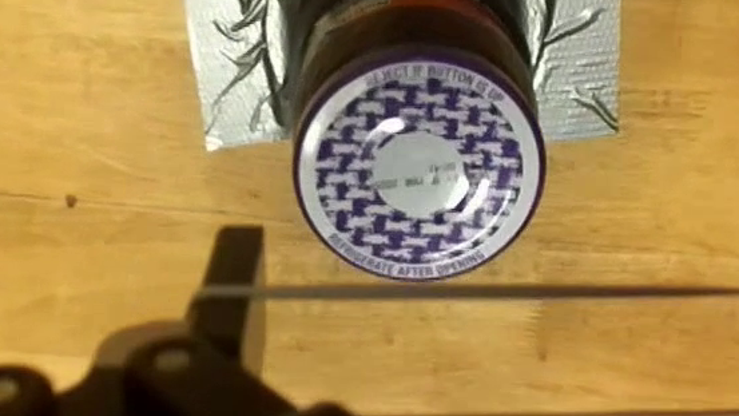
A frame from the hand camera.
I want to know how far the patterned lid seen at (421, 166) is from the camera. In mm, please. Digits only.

243

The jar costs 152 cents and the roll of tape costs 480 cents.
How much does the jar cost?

The jar costs 152 cents.

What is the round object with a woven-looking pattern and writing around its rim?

A jar lid

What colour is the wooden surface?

The wooden surface is a yellowish light brown.

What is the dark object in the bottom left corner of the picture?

It looks like part of the black gripper.

